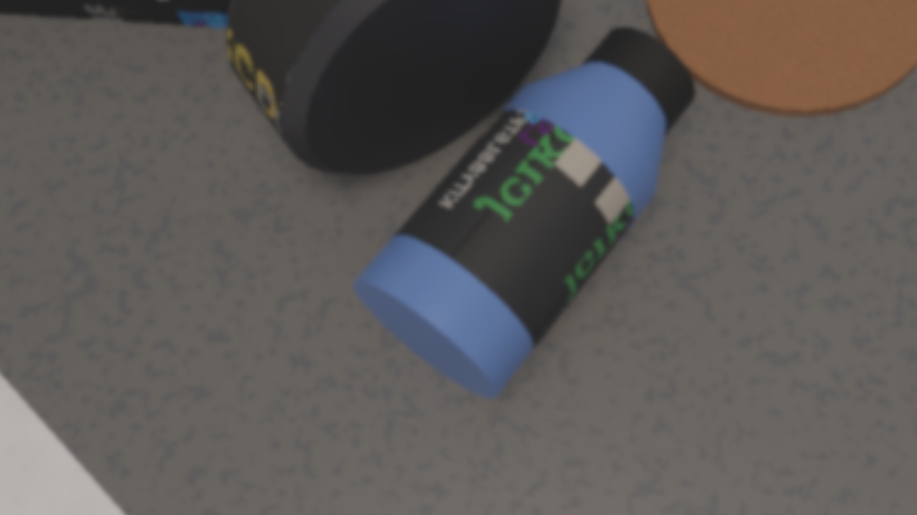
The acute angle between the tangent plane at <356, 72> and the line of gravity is 0 deg.
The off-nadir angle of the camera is 24 deg.
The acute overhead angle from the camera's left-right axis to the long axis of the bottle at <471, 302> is 51 deg.
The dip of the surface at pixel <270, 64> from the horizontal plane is 60 deg.
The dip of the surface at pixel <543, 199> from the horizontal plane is 18 deg.
